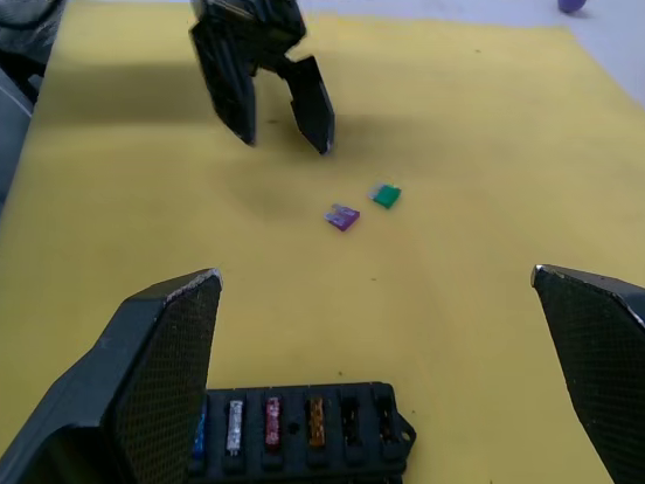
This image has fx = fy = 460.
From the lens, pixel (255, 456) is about 17.8 cm away.
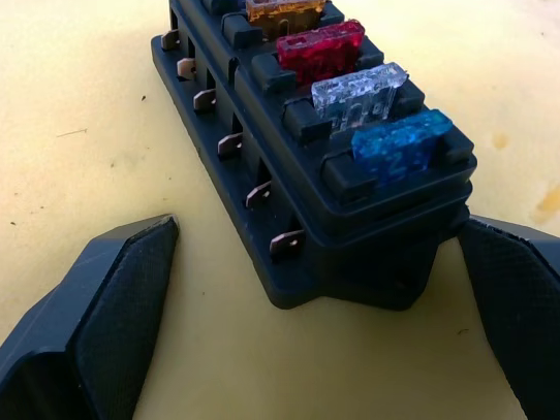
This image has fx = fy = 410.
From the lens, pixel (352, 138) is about 7.8 cm away.
